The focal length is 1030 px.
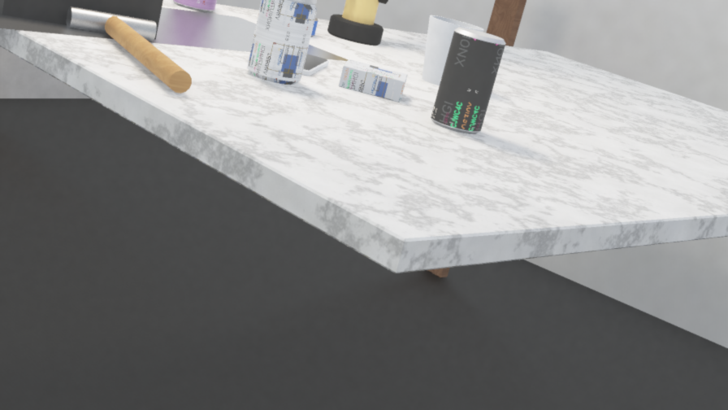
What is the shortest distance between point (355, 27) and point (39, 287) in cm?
116.6

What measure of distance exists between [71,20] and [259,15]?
0.237 metres

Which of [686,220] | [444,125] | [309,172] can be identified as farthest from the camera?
[444,125]

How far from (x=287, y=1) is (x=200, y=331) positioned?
1.426 m

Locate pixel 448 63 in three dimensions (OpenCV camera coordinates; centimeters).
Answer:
(10.5, -17.5, 127.4)

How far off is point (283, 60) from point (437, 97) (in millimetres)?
198

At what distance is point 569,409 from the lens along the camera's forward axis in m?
2.636

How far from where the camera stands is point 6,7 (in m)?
1.273

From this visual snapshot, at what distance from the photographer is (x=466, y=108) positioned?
1270mm

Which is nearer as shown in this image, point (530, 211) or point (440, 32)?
point (530, 211)

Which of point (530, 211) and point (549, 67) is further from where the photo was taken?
point (549, 67)

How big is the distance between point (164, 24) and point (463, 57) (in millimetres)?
502

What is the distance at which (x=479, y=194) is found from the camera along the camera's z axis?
993mm

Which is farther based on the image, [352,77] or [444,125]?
[352,77]

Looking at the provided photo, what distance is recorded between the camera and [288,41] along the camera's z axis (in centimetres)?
127.5

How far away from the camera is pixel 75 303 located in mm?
2510

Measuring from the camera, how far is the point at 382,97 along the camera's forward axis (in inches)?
54.42

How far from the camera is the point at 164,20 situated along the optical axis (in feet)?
5.119

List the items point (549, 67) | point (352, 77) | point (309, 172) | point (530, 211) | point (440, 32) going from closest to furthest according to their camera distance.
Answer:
1. point (309, 172)
2. point (530, 211)
3. point (352, 77)
4. point (440, 32)
5. point (549, 67)

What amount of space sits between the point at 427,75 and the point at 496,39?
380 mm

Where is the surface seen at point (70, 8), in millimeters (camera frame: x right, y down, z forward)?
(-371, -248, 1297)

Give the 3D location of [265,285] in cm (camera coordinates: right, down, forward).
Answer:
(-28.3, 22.9, 293.8)

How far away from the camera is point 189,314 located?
8.586 ft
